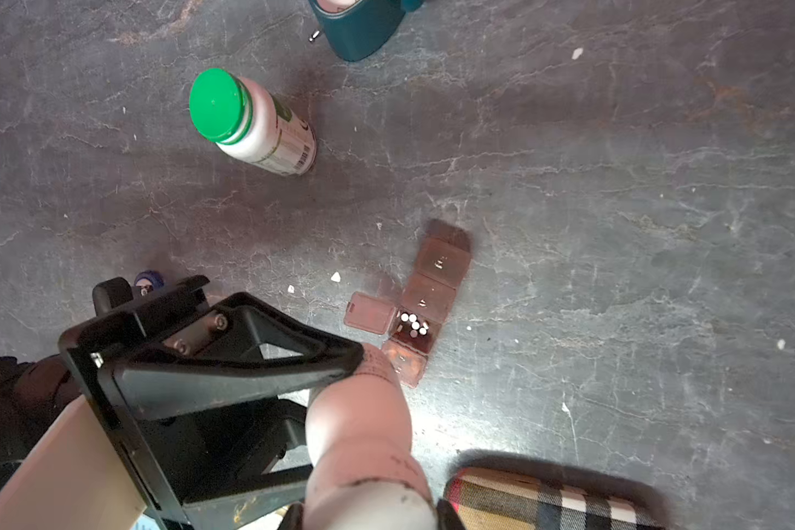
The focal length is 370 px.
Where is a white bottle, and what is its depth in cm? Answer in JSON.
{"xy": [239, 116], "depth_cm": 23.6}
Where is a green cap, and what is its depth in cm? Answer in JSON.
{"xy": [217, 91], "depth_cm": 23.5}
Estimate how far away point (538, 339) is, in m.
0.296
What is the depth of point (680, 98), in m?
0.249
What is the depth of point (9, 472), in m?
0.165
